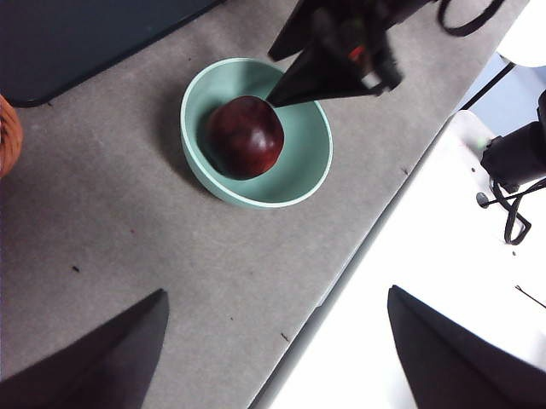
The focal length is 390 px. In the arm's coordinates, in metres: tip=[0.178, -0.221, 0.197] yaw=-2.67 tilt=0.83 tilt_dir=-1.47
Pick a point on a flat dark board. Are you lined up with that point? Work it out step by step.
Flat dark board: pixel (69, 43)
Going straight down, the gripper lands at: (188, 338)
Offset right in the picture: about -0.112 m
Offset up in the picture: about 0.208 m
Picture right, in the arm's axes = (cos(yaw), sin(yaw)) = (cos(-2.67), sin(-2.67)) = (-0.891, -0.454)
Picture up, in the arm's axes = (-sin(yaw), cos(yaw)) = (0.454, -0.891)
Move = offset right * picture right + offset up * picture up = -0.112 * (-0.891, -0.454) + 0.208 * (0.454, -0.891) = (0.194, -0.134) m
New position = tip + move = (0.178, -0.221) + (0.194, -0.134) = (0.372, -0.355) m
Length of the move = sqrt(0.194^2 + (-0.134)^2) = 0.236 m
Lined up (within 0.02 m)? 0.236 >= 0.02, so no
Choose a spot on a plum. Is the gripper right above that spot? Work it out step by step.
Plum: pixel (245, 137)
Going straight down, the gripper lands at: (188, 338)
Offset right in the picture: about 0.018 m
Offset up in the picture: about 0.133 m
Picture right, in the arm's axes = (cos(yaw), sin(yaw)) = (cos(-2.67), sin(-2.67)) = (-0.891, -0.454)
Picture up, in the arm's axes = (-sin(yaw), cos(yaw)) = (0.454, -0.891)
Move = offset right * picture right + offset up * picture up = 0.018 * (-0.891, -0.454) + 0.133 * (0.454, -0.891) = (0.044, -0.127) m
New position = tip + move = (0.178, -0.221) + (0.044, -0.127) = (0.222, -0.348) m
Length of the move = sqrt(0.044^2 + (-0.127)^2) = 0.134 m
Lined up (within 0.02 m)? 0.134 >= 0.02, so no
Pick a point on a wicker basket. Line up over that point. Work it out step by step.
Wicker basket: pixel (4, 137)
Going straight down, the gripper lands at: (188, 338)
Offset right in the picture: about -0.118 m
Offset up in the picture: about 0.093 m
Picture right, in the arm's axes = (cos(yaw), sin(yaw)) = (cos(-2.67), sin(-2.67)) = (-0.891, -0.454)
Picture up, in the arm's axes = (-sin(yaw), cos(yaw)) = (0.454, -0.891)
Move = offset right * picture right + offset up * picture up = -0.118 * (-0.891, -0.454) + 0.093 * (0.454, -0.891) = (0.147, -0.029) m
New position = tip + move = (0.178, -0.221) + (0.147, -0.029) = (0.325, -0.250) m
Length of the move = sqrt(0.147^2 + (-0.029)^2) = 0.150 m
Lined up already (within 0.02 m)? 0.150 >= 0.02, so no
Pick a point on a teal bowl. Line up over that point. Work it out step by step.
Teal bowl: pixel (303, 163)
Going straight down, the gripper lands at: (188, 338)
Offset right in the picture: about 0.078 m
Offset up in the picture: about 0.139 m
Picture right, in the arm's axes = (cos(yaw), sin(yaw)) = (cos(-2.67), sin(-2.67)) = (-0.891, -0.454)
Picture up, in the arm's axes = (-sin(yaw), cos(yaw)) = (0.454, -0.891)
Move = offset right * picture right + offset up * picture up = 0.078 * (-0.891, -0.454) + 0.139 * (0.454, -0.891) = (-0.006, -0.159) m
New position = tip + move = (0.178, -0.221) + (-0.006, -0.159) = (0.172, -0.380) m
Length of the move = sqrt((-0.006)^2 + (-0.159)^2) = 0.159 m
Lined up already (within 0.02 m)? 0.159 >= 0.02, so no
